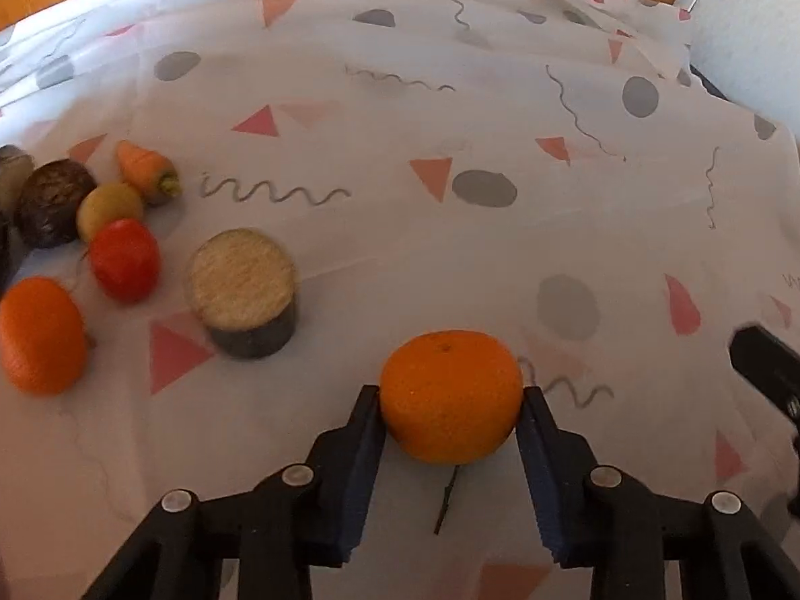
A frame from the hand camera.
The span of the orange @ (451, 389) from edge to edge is 3.8 centimeters.
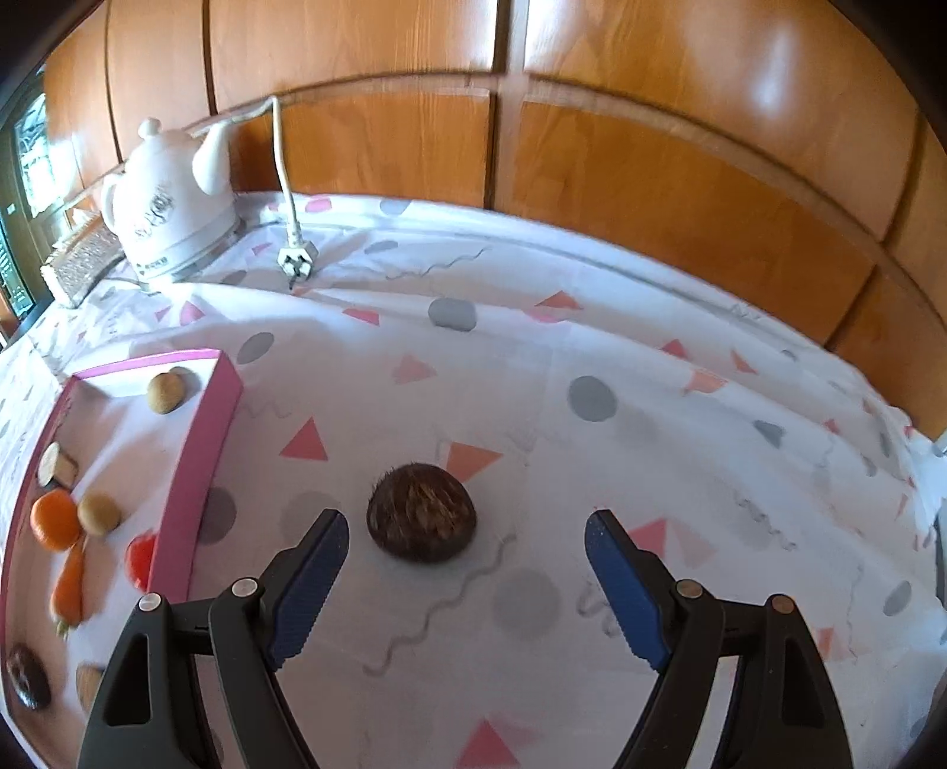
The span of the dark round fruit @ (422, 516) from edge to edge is 4.4 centimeters.
